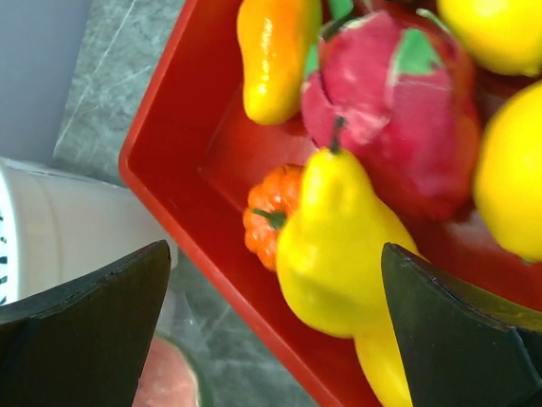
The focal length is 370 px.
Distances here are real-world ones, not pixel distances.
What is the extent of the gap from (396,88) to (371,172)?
0.041m

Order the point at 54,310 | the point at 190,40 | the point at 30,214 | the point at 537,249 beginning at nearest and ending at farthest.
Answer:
the point at 54,310 → the point at 537,249 → the point at 30,214 → the point at 190,40

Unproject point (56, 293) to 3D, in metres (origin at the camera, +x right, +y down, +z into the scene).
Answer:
(-0.054, 0.023, 0.095)

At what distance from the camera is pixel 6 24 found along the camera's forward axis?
481 mm

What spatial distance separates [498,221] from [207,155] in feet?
0.836

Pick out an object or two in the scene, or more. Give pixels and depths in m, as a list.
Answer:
- small pumpkin (265, 220): 0.254 m
- pear (336, 245): 0.164 m
- tray (167, 140): 0.322 m

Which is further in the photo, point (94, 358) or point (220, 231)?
point (220, 231)

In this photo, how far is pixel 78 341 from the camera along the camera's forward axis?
89 mm

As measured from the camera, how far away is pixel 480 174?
180 millimetres

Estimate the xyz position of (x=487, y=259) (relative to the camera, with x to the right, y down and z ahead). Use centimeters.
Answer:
(13.2, 3.4, 22.0)

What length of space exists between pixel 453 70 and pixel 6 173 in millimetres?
278

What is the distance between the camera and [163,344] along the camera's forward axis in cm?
26.8

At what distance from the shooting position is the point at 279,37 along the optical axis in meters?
0.259

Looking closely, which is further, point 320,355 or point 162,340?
point 162,340

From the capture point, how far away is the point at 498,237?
181mm

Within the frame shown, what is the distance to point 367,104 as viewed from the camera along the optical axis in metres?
0.175

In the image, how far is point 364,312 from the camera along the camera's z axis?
0.566ft

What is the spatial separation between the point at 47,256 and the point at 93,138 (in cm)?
26.8
